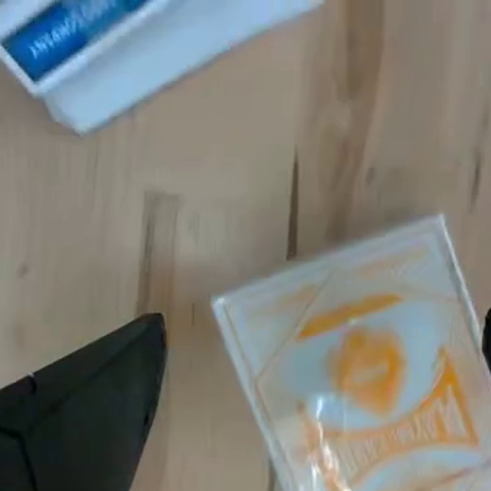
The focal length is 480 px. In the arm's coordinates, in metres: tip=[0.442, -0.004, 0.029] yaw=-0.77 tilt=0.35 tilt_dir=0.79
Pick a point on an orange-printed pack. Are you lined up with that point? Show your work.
Orange-printed pack: pixel (354, 330)
Spot straight below the gripper: (330, 328)
Gap right in the image ≈ 0.006 m
Gap up in the image ≈ -0.001 m
Image right, in the arm's axes = (cos(yaw), sin(yaw)) = (cos(-0.77), sin(-0.77)) = (0.718, -0.696)
Image up, in the arm's axes = (-sin(yaw), cos(yaw)) = (0.696, 0.718)
Move = gap right × image right + gap up × image up = 0.006 × (0.718, -0.696) + (-0.001) × (0.696, 0.718) = (0.004, -0.005) m
Goal = tip + move = (0.442, -0.004) + (0.004, -0.005) = (0.446, -0.009) m
Length of the move = √(0.004² + (-0.005)²) = 0.006 m
Lined up (within 0.02 m)? 0.006 < 0.02, so yes
